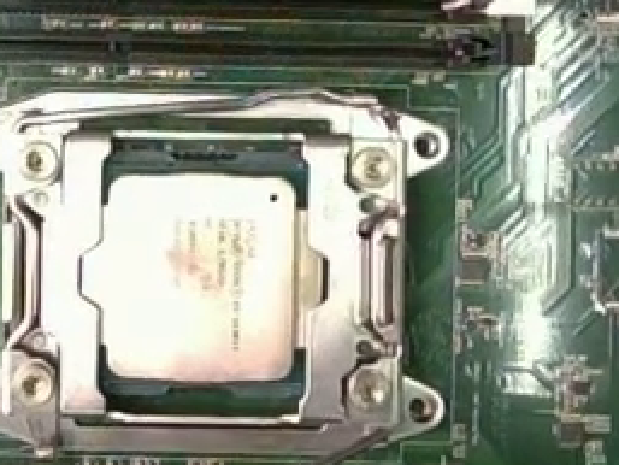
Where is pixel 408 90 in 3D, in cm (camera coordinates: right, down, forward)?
(2.1, -3.1, 20.6)

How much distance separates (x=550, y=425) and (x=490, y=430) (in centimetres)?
1.3

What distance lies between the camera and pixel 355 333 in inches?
8.03

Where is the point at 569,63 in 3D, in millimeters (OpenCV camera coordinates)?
(55, -36, 210)

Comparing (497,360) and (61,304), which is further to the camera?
(497,360)

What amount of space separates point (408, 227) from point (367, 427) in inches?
1.68

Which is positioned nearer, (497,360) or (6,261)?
(6,261)

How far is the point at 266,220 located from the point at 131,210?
0.090 feet

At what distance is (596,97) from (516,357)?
5.8 centimetres

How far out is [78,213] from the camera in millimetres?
192

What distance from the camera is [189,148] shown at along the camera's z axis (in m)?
0.200

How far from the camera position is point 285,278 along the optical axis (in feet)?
0.651

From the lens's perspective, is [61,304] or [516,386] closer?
[61,304]

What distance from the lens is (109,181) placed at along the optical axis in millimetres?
194

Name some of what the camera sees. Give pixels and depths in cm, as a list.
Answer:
- cpu cover (46,261): 19.4 cm

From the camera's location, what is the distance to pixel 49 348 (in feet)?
0.650

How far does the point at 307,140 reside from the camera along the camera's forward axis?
0.652 feet

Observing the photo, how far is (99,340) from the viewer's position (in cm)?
19.6
